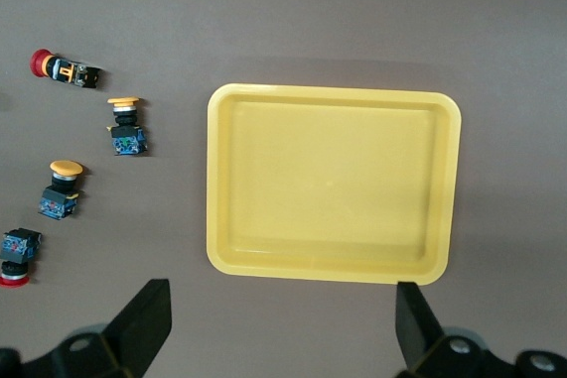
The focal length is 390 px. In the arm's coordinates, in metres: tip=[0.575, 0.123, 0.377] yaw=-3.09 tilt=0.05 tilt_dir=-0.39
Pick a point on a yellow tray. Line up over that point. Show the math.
Yellow tray: pixel (332, 180)
Spot straight below the gripper: (316, 168)
Gap right in the picture: about 0.022 m
Gap up in the picture: about -0.016 m
Picture right, in the arm's axes = (cos(yaw), sin(yaw)) = (cos(-3.09), sin(-3.09)) = (-0.999, -0.052)
Picture up, in the arm's axes = (-sin(yaw), cos(yaw)) = (0.052, -0.999)
Move = gap right * picture right + gap up * picture up = 0.022 * (-0.999, -0.052) + (-0.016) * (0.052, -0.999) = (-0.023, 0.015) m
Goal = tip + move = (0.575, 0.123) + (-0.023, 0.015) = (0.552, 0.138) m
Length of the move = sqrt((-0.023)^2 + 0.015^2) = 0.027 m
Lined up before moving (within 0.02 m)? 0.027 >= 0.02, so no
